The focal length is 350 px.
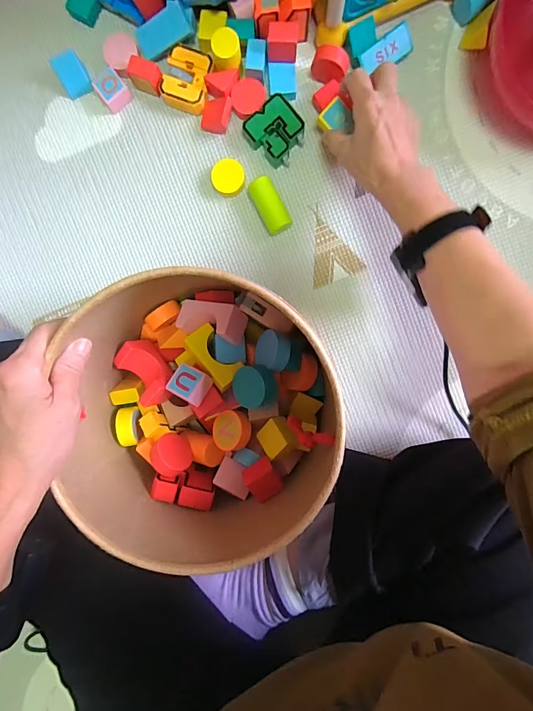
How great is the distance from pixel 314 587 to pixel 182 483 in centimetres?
20.0

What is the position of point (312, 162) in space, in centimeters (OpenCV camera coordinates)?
(5.5, -23.1, 42.4)

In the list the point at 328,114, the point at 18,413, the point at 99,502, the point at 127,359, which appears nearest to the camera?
the point at 18,413

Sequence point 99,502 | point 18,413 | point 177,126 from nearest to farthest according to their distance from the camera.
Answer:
point 18,413
point 99,502
point 177,126

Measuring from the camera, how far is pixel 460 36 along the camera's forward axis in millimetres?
401

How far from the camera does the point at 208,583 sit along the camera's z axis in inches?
16.76

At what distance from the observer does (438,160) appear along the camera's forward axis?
41.7 centimetres

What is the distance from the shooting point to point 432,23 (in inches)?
15.94

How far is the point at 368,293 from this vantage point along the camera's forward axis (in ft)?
1.431

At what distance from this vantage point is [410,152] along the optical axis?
0.327 m

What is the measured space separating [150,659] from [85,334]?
1.375ft

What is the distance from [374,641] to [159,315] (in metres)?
0.333

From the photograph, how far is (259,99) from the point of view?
1.356 ft

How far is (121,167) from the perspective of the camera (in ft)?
1.460

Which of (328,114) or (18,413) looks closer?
(18,413)

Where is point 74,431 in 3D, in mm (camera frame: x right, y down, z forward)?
(-137, 54, 252)

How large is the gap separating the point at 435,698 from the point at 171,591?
0.399m

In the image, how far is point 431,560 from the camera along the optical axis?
0.336m

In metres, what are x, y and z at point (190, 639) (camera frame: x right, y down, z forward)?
(-0.101, 0.374, 0.467)

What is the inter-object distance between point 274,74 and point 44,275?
37.3cm

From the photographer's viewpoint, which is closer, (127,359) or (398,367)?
(127,359)

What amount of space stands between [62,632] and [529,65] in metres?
0.805

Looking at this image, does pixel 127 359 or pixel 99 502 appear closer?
pixel 99 502
